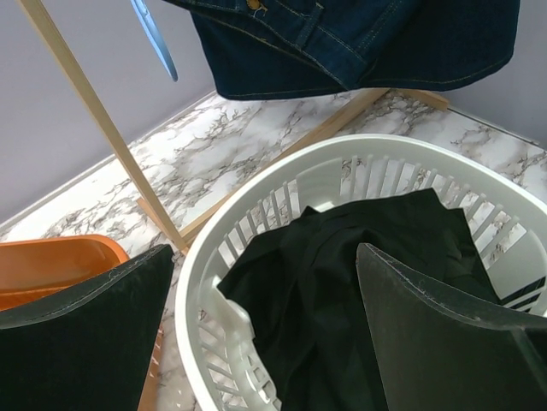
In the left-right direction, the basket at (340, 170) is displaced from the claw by 10.1cm to the right.
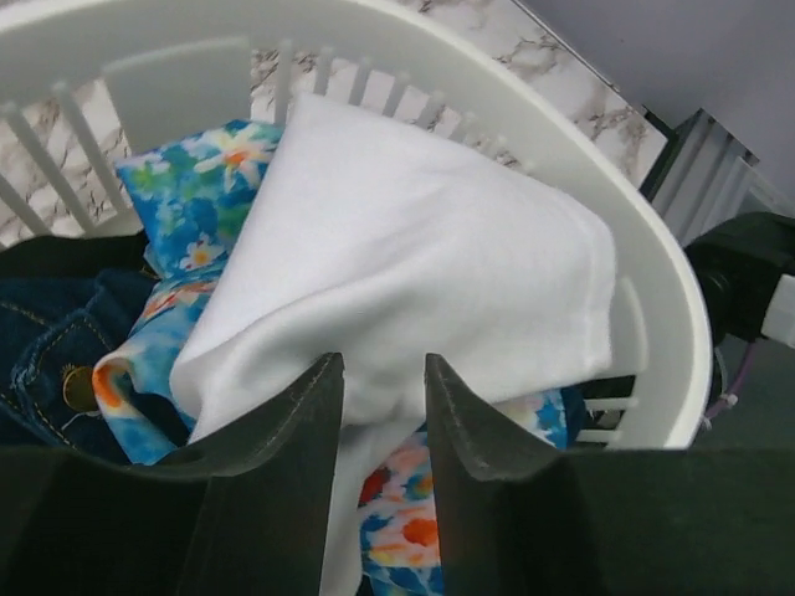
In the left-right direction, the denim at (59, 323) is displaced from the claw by 11.8cm to the left.
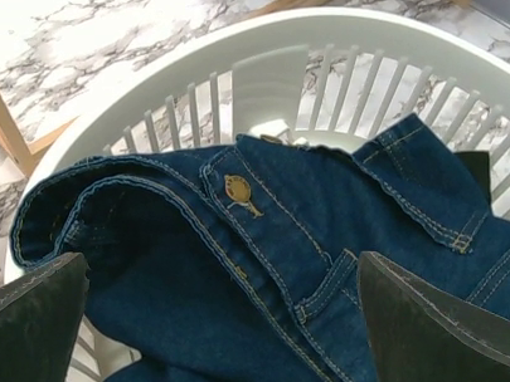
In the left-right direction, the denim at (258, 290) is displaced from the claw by 1.7cm to the right.
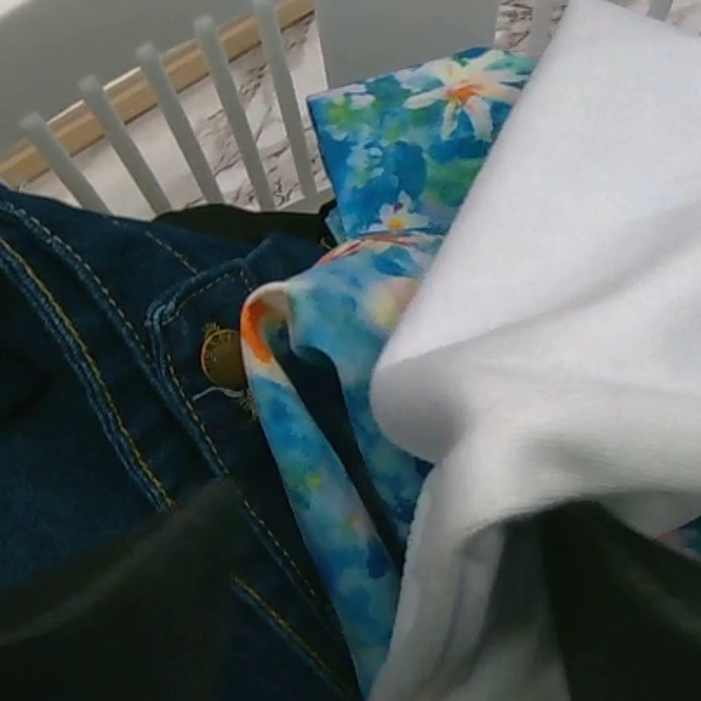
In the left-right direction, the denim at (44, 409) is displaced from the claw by 10.2cm to the left.
